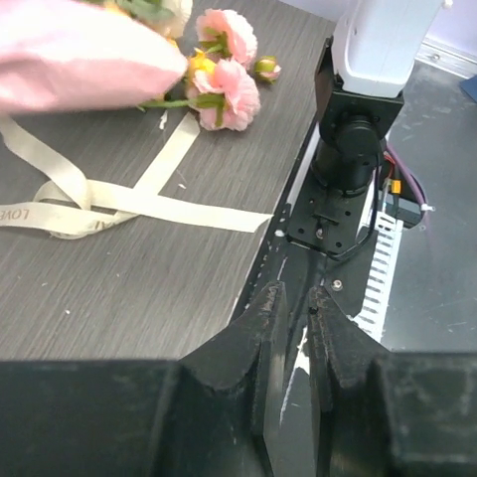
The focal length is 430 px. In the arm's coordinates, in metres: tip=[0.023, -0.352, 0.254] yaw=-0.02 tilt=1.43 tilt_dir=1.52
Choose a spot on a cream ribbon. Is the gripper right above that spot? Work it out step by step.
Cream ribbon: pixel (72, 223)
Going straight down, the gripper lands at: (237, 413)
Gap right in the picture: about -0.162 m
Gap up in the picture: about 0.156 m
Picture right, in the arm's axes = (cos(yaw), sin(yaw)) = (cos(-0.02), sin(-0.02)) = (1.000, -0.020)
Picture up, in the arm's axes = (-sin(yaw), cos(yaw)) = (0.020, 1.000)
Move = gap right * picture right + gap up * picture up = -0.162 * (1.000, -0.020) + 0.156 * (0.020, 1.000) = (-0.159, 0.159) m
Goal = tip + move = (0.023, -0.352) + (-0.159, 0.159) = (-0.136, -0.193) m
Distance to move = sqrt((-0.159)^2 + 0.159^2) = 0.225 m
Lined up (within 0.02 m)? 0.225 >= 0.02, so no
